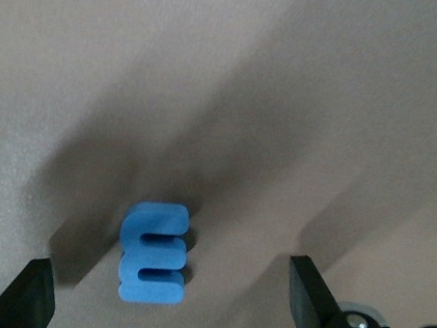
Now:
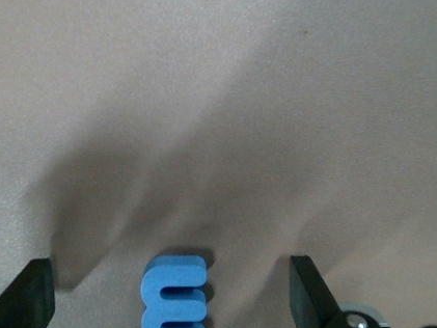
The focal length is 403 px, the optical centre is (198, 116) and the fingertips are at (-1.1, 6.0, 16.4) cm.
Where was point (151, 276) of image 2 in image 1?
[131, 222]
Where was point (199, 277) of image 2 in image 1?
[181, 225]
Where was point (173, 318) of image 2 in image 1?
[152, 265]
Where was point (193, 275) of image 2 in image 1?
[174, 223]
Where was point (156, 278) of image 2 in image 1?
[136, 224]
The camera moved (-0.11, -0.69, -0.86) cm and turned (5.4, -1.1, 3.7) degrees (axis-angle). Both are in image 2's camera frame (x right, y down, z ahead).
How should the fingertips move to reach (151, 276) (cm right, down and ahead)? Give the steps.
In image 1: (131, 222)
Lens distortion: small
Without the rotation = (131, 222) rotated by (-5.4, 1.1, -3.7) degrees = (145, 267)
Shift in y = 267 - 276 = -9 px, too small to triangulate
Estimated depth ~ 14.7 cm
Right of the camera = (x - centre x) * depth / focal length = (151 - 198) * 14.7 / 403 = -1.7 cm
Down from the camera = (y - centre y) * depth / focal length = (276 - 116) * 14.7 / 403 = 5.8 cm
Offset = (right, down, depth) - fingertips = (-1.7, 5.8, 14.7) - (-1.1, 6.0, 16.4) = (-0.6, -0.2, -1.7) cm
Between the fingers? yes
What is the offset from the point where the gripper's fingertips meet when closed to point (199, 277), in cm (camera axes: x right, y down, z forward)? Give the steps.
In image 1: (181, 225)
Lens distortion: small
Without the rotation = (181, 225) rotated by (-5.4, 1.1, -3.7) degrees = (197, 268)
Shift in y = 268 - 277 = -9 px, too small to triangulate
Estimated depth ~ 14.6 cm
Right of the camera = (x - centre x) * depth / focal length = (199 - 198) * 14.6 / 403 = 0.0 cm
Down from the camera = (y - centre y) * depth / focal length = (277 - 116) * 14.6 / 403 = 5.8 cm
Offset = (right, down, depth) - fingertips = (0.0, 5.8, 14.6) - (-1.1, 6.0, 16.4) = (1.1, -0.2, -1.8) cm
Between the fingers? yes
